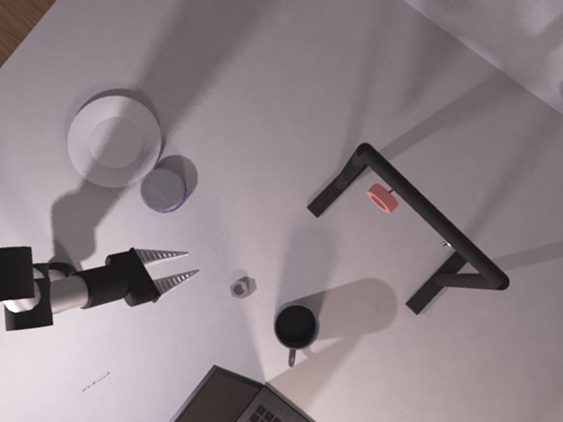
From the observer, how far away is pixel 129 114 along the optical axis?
122.9cm

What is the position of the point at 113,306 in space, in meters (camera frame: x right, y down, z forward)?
(-0.323, 0.184, 1.198)

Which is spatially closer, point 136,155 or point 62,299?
point 62,299

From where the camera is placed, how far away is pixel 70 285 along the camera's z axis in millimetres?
785

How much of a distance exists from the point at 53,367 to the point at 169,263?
0.966 feet

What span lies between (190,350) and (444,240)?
53.7cm

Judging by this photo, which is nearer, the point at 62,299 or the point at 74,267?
the point at 62,299

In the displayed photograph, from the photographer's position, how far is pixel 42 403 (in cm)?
117.8

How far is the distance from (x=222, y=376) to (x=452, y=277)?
0.429 meters

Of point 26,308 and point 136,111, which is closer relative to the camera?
point 26,308

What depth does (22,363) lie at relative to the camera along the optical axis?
118.4 centimetres

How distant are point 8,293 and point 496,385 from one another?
0.912 m

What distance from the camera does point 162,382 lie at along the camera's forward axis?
3.888ft

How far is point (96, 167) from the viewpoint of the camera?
121.6cm

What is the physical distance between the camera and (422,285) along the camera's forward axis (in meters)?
1.207

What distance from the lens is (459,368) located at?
1.196 meters

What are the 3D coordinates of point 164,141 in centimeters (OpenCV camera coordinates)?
(-23.2, -13.9, 123.2)
